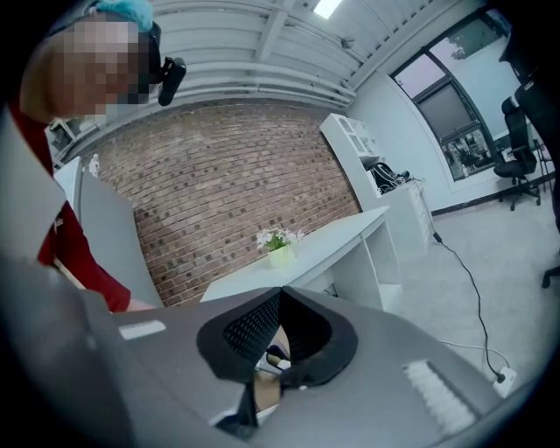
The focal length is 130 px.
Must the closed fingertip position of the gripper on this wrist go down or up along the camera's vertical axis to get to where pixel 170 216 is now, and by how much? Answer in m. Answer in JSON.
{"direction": "up", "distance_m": 0.096}

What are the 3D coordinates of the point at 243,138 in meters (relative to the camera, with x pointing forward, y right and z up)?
(1.106, -0.356, 0.796)

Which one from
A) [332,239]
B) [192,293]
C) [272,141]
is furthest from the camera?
[272,141]

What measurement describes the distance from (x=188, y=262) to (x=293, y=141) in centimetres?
150.6

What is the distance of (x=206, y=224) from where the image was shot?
2.866 ft

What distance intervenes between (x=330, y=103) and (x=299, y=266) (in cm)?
269.1

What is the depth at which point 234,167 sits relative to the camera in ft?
3.36

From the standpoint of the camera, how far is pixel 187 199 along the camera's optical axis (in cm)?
84.8

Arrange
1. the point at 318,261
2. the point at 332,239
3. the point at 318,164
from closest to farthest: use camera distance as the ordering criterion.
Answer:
the point at 318,261 → the point at 332,239 → the point at 318,164

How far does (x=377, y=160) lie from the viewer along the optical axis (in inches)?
61.02

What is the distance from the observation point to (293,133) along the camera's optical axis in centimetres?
134.7

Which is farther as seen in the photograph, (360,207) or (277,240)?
(360,207)

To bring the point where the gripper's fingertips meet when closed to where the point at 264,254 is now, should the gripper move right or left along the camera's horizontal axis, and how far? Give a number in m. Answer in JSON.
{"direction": "left", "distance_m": 0.119}

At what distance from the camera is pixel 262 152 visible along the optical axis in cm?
115.0

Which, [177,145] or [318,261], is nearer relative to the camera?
[318,261]

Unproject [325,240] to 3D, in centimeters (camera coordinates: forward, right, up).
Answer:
(70.7, 24.7, -9.7)

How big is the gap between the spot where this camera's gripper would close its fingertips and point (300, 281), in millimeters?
353

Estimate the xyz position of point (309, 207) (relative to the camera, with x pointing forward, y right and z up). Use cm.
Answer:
(121.8, 26.3, 13.9)

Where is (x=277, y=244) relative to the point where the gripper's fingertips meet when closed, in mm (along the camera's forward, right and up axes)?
(489, -9, -47)

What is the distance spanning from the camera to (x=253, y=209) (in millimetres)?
1020

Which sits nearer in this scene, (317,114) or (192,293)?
(192,293)

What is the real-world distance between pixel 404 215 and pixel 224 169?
1713mm

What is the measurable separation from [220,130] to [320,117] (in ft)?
4.84

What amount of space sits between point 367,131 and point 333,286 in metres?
2.15

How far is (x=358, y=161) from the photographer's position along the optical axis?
4.079 feet

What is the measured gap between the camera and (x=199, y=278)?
785 mm

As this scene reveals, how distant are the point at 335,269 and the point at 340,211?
0.68m
